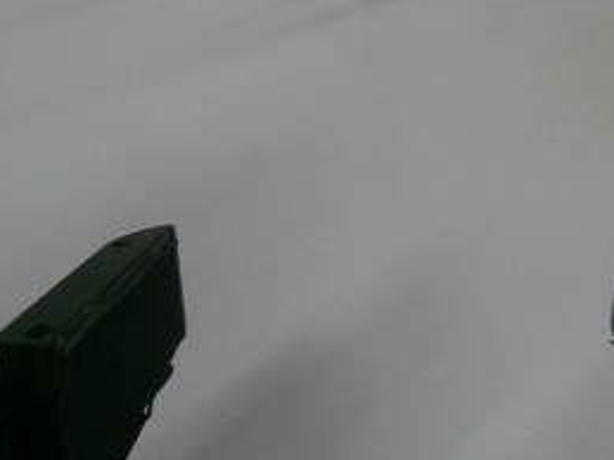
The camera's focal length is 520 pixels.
(1) What's the distance from my viewpoint to the point at (299,442)?
Solution: approximately 13.2 cm
(2) How far off is the point at (371,162) from whoever took this picture?
Solution: approximately 19.1 cm
(3) What distance separates the point at (299,442) from the point at (451,34)?
Solution: approximately 20.0 cm
(4) Please report the distance between the lens and the point at (385,356).
Solution: approximately 14.6 cm
(5) The point at (233,335) vs the point at (517,183): is the first one nearer the camera? (Y/N)
Solution: Y
